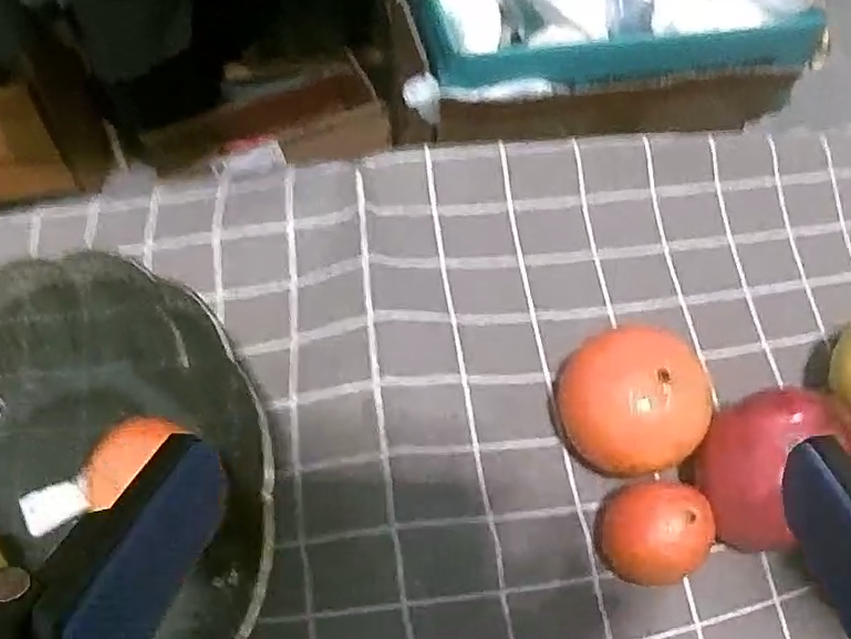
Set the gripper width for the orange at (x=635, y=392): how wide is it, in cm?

6.5 cm

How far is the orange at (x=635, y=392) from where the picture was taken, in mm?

261 mm

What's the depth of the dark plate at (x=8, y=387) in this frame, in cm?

29.1 cm

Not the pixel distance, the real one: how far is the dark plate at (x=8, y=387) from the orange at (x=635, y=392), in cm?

32.1 cm

